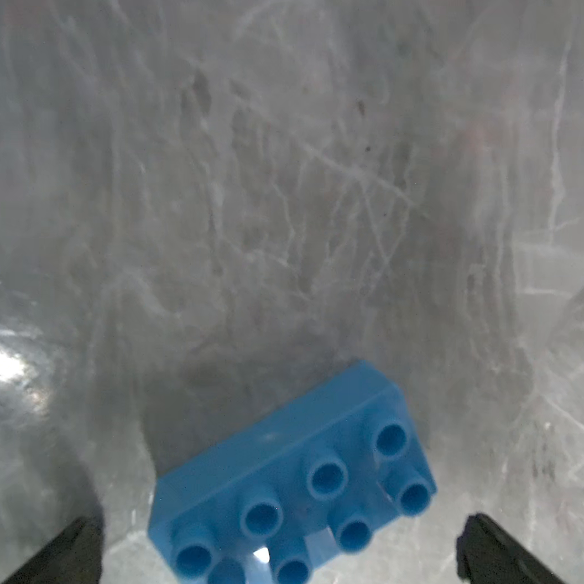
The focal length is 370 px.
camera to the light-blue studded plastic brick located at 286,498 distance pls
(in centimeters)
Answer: approx. 8.7 cm
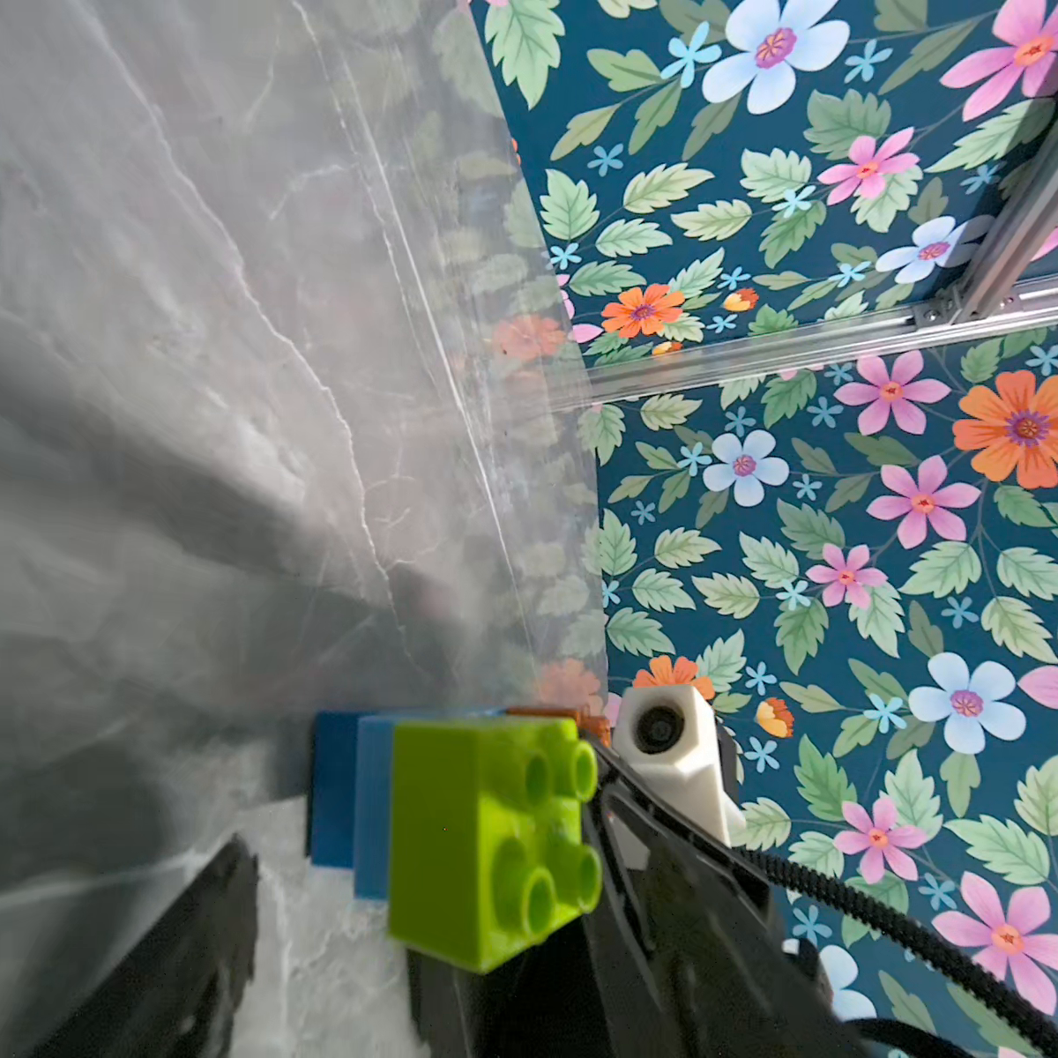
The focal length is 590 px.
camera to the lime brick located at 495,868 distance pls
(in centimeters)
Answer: approx. 8.4 cm
